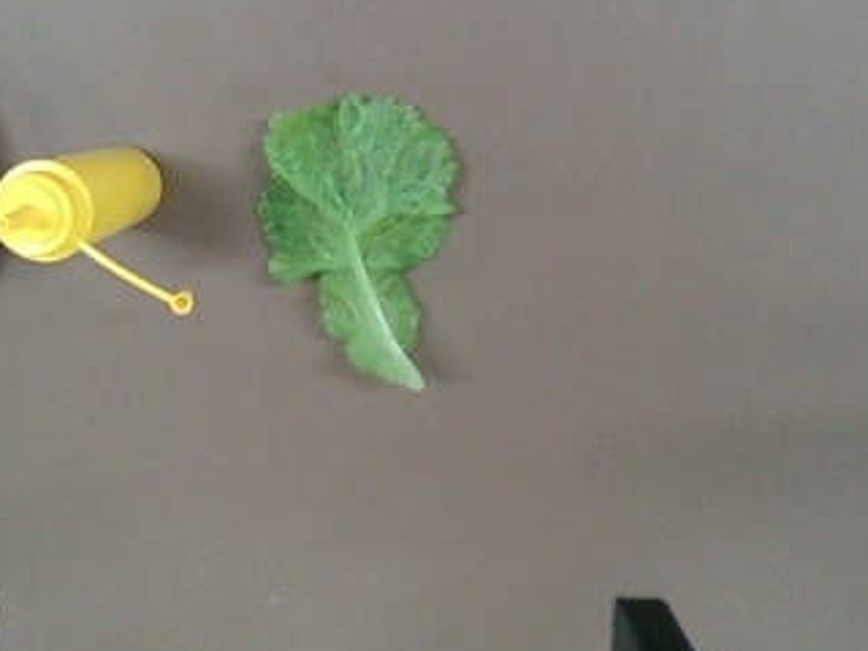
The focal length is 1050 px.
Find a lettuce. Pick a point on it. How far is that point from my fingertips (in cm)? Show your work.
Where the fingertips would meet: at (314, 622), depth ≈ 16.4 cm
Lettuce: at (364, 223), depth ≈ 59.7 cm
Ahead = object depth - fingertip depth = 59.7 - 16.4 = 43.3 cm
Right of the fingertips ≈ 0.0 cm
Down from the fingertips ≈ -6.9 cm
Straight-line distance = √(ahead² + right² + down²) = √(43.3² + 0.0² + (-6.9)²) = 43.8 cm
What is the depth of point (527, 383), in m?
0.634
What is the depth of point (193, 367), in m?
0.642
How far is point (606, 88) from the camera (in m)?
0.603
